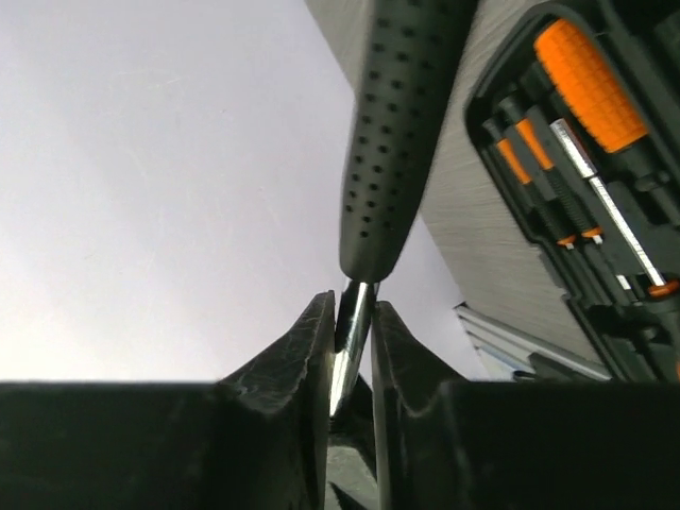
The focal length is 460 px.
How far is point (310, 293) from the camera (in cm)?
67.6
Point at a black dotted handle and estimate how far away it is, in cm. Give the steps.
Pixel: (393, 138)
Edge pixels: (353, 128), (436, 145)
Size in pixels = sqrt((436 - 353)^2 + (145 - 128)^2) = 85 px
Physical size: about 1.8 cm
Distance from the camera = focal length * physical size / size in pixels = 460 * 1.8 / 85 = 9.7 cm
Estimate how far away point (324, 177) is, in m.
0.67
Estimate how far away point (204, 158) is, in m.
0.63
